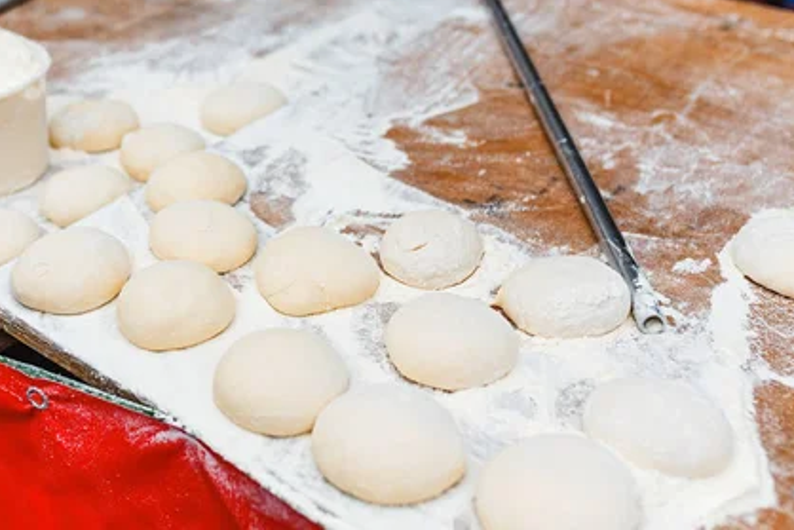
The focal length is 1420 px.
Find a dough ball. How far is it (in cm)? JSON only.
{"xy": [388, 445], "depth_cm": 104.8}
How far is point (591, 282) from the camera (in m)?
1.185
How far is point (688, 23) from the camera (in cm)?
165.4
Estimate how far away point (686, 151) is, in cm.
141.5
